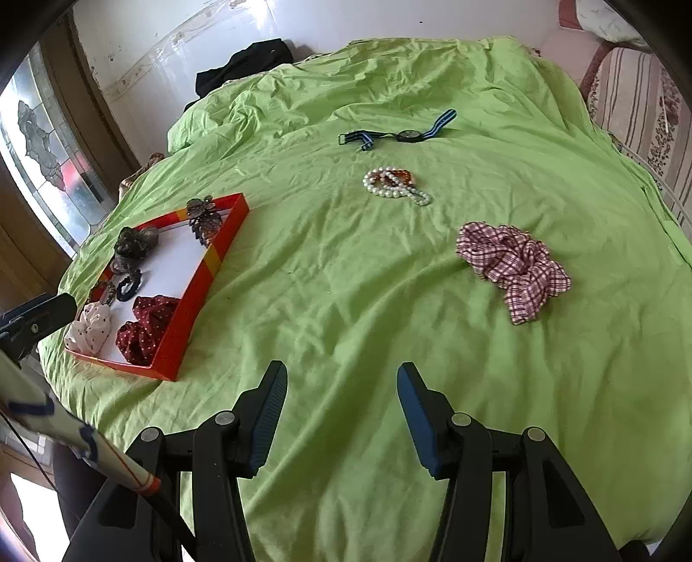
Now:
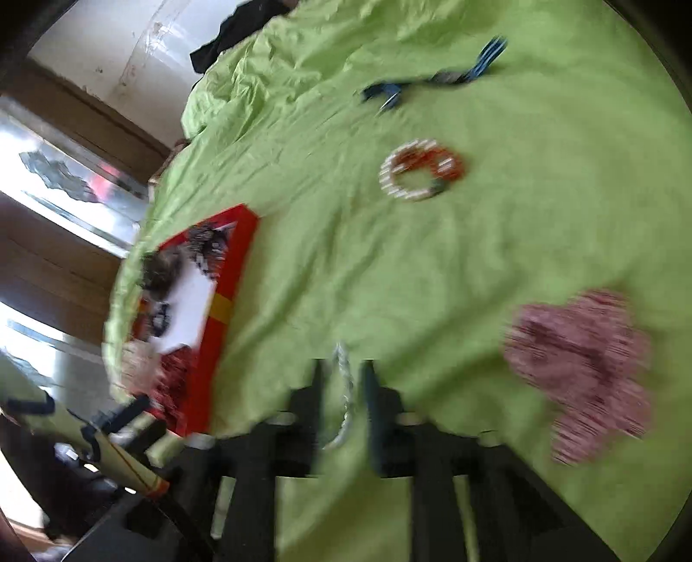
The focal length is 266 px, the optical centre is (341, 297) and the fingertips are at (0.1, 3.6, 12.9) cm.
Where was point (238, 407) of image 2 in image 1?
[223, 337]
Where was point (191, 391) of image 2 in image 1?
[171, 328]
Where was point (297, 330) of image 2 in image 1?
[289, 273]
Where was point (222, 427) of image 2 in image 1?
[200, 359]
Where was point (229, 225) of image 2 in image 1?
[223, 210]
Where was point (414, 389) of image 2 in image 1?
[394, 293]
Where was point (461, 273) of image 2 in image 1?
[417, 233]
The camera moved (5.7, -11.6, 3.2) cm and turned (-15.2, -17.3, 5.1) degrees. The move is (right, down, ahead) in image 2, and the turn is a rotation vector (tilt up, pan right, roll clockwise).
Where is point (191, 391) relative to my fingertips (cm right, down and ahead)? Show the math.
Match in image 1: (171, 328)
Lens distortion: too large to triangulate
Estimated depth ≈ 21.0 cm
Right of the camera ≈ -14.1 cm
Down from the camera ≈ 8.8 cm
Offset = (right, down, depth) - fingertips = (-14.1, 8.8, 21.0) - (0.1, 3.6, 12.9) = (-14.2, 5.2, 8.1) cm
Between the fingers? no
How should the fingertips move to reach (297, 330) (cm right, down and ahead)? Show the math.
Match in image 1: (289, 273)
Lens distortion: small
With the camera's turn undone = (289, 273) rotated by (15.2, 17.3, -5.1) degrees = (364, 200)
Parallax in y = 200 - 330 = -130 px
Pixels from centre = 200 - 297 = -97 px
Depth = (focal length * move down - pixels from centre * move ahead) / parallax = (266 * (-11.6) - (-97) * 3.2) / (-130) = (-3085.6 - (-310.4)) / (-130) = -2775.2 / (-130) = 21.3 cm
Right of the camera = (x - centre x) * depth / focal length = (297 - 341) * 21.3 / 266 = -3.5 cm
Down from the camera = (y - centre y) * depth / focal length = (330 - 297) * 21.3 / 266 = 2.6 cm
Offset = (right, down, depth) - fingertips = (-3.5, 2.6, 21.3) - (0.1, 3.6, 12.9) = (-3.6, -1.0, 8.4) cm
Between the fingers? no
